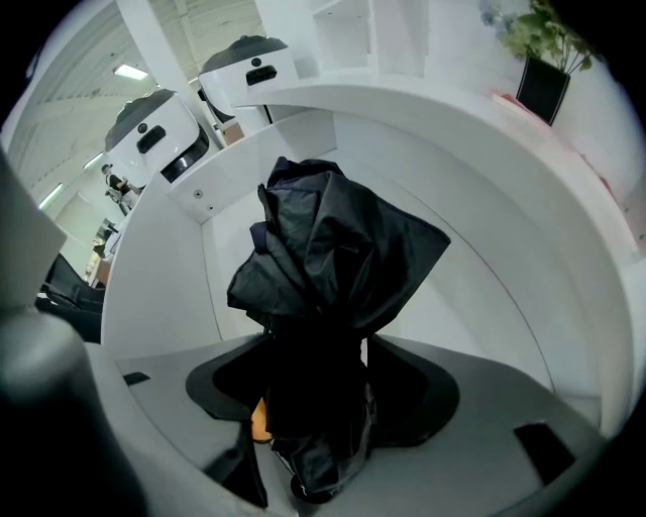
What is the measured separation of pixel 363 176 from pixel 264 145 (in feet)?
0.525

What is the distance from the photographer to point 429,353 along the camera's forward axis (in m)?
0.064

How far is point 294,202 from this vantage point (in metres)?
0.111

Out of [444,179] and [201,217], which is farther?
[201,217]

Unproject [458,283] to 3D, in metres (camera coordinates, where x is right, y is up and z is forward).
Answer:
(0.147, -0.027, 0.132)

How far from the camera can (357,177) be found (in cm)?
21.5

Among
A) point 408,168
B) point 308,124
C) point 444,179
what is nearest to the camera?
point 444,179

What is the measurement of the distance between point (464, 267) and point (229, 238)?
30.9 centimetres

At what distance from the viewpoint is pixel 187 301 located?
0.139m

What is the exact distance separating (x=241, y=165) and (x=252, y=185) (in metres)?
0.040

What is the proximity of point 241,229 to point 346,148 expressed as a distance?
224mm

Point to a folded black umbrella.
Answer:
(333, 263)

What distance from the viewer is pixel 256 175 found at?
224 mm

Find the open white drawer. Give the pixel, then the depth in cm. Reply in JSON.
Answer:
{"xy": [192, 274], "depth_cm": 16.6}

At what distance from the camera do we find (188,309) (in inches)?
5.30

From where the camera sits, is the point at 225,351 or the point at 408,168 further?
the point at 408,168

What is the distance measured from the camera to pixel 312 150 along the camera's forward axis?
238 millimetres

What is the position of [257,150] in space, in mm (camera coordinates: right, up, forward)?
(-99, 165, 197)

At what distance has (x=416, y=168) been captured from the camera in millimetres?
160
